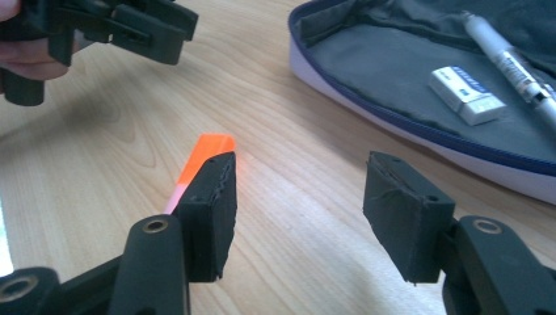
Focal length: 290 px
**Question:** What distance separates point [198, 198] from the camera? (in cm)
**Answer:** 7.0

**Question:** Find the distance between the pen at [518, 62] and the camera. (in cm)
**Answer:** 16.6

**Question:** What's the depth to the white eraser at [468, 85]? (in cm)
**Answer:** 16.7

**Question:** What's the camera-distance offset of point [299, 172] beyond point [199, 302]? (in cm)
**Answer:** 3.7

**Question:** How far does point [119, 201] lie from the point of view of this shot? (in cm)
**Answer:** 18.7

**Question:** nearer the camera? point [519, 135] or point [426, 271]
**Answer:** point [426, 271]

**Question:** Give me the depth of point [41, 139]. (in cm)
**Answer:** 24.9

